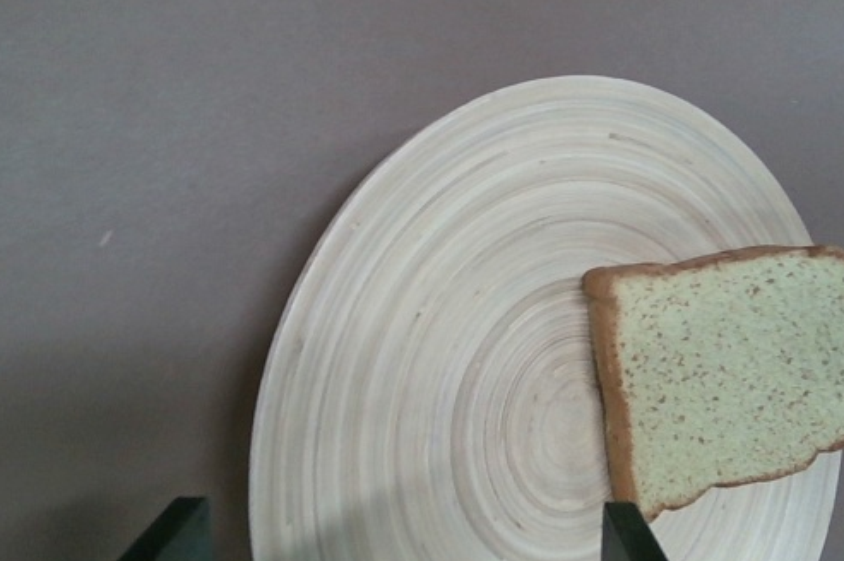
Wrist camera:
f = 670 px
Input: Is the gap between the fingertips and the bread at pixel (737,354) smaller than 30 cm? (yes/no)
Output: Yes.
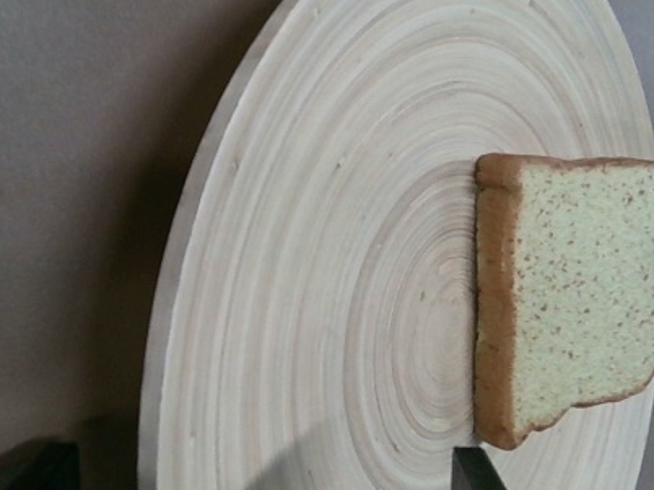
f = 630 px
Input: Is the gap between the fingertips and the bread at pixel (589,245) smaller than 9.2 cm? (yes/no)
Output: No.
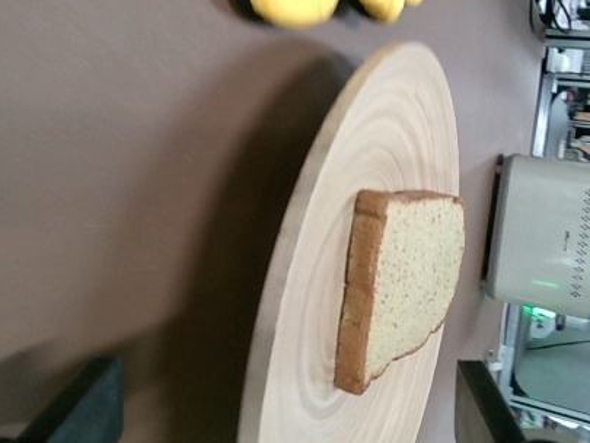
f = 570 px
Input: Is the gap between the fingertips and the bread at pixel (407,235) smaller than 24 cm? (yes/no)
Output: Yes.
